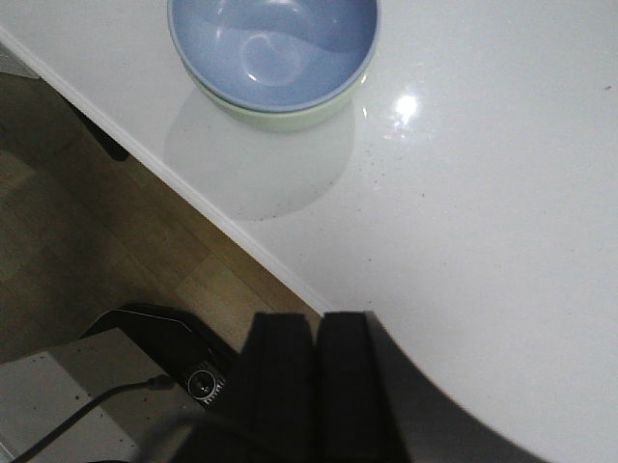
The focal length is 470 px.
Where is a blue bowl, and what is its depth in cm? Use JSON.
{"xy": [266, 55], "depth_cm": 37.5}
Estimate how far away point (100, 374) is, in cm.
76.8
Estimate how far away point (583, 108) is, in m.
0.355
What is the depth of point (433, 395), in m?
0.082
